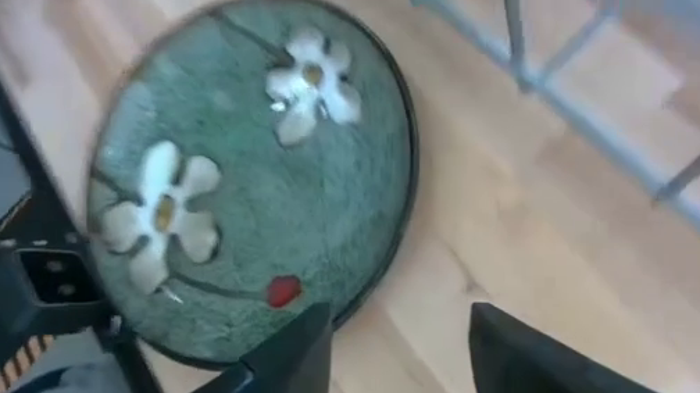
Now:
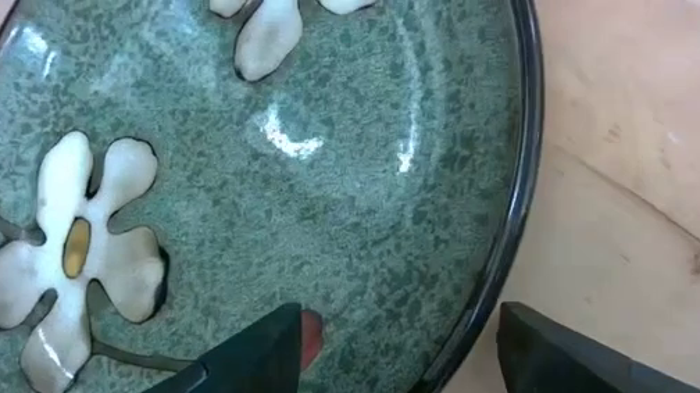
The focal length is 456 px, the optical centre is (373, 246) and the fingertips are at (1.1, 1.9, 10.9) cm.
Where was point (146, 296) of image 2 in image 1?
[205, 251]
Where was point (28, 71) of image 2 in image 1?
[144, 97]
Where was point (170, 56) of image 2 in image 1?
[237, 114]
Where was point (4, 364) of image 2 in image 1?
[117, 273]
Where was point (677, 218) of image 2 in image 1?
[466, 267]
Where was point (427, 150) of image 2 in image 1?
[363, 211]
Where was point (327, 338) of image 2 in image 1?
[302, 291]
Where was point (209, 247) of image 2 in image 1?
[245, 232]
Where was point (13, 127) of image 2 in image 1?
[129, 129]
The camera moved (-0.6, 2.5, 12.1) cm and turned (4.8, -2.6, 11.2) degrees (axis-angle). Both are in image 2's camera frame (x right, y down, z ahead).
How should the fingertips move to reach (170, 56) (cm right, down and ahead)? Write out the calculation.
Match in image 1: (237, 114)
Lens distortion: small
With the camera's turn undone = (237, 114) rotated by (-4.8, 2.6, -11.2) degrees = (243, 182)
Disparity in y = 182 − 56 = 126 px
Pixels from centre = 182 − 246 = -64 px
Depth = (focal length × move down − pixels from centre × move ahead) ÷ disparity = (456 × 2.5 − (-64) × 12.1) ÷ 126 = (1140 − (-774.4)) ÷ 126 = 1914.4 ÷ 126 = 15.2 cm
Right of the camera = (x − centre x) × depth ÷ focal length = (170 − 373) × 15.2 ÷ 456 = -6.8 cm
Down from the camera = (y − centre y) × depth ÷ focal length = (56 − 246) × 15.2 ÷ 456 = -6.3 cm
Offset = (right, down, depth) − fingertips = (-6.8, -6.3, 15.2) − (1.1, 1.9, 10.9) = (-7.9, -8.2, 4.3) cm
Between the fingers? no
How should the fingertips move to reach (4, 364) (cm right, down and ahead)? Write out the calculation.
Match in image 1: (117, 273)
Lens distortion: small
With the camera's turn undone = (117, 273) rotated by (-4.8, 2.6, -11.2) degrees = (154, 357)
Disparity in x = 154 − 4 = 150 px
Pixels from centre = 154 − 373 = -219 px
Depth = (focal length × move right − pixels from centre × move ahead) ÷ disparity = (456 × (-0.6) − (-219) × 12.1) ÷ 150 = (-273.6 − (-2649.9)) ÷ 150 = 2376.3 ÷ 150 = 15.8 cm
Right of the camera ≈ -12.9 cm
Down from the camera ≈ 4.2 cm
Offset = (right, down, depth) − fingertips = (-12.9, 4.2, 15.8) − (1.1, 1.9, 10.9) = (-14.0, 2.3, 4.9) cm
Between the fingers? no
